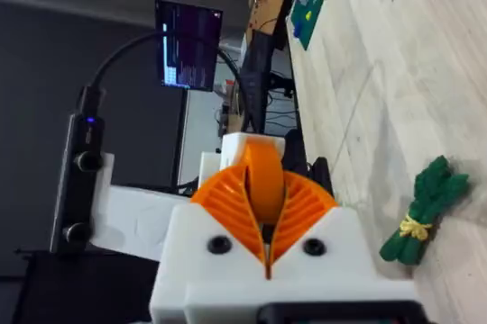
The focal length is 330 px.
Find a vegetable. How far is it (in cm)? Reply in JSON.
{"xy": [422, 211], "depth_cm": 26.6}
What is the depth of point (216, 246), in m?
0.139
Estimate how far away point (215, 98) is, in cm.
246.9
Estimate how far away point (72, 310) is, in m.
1.463
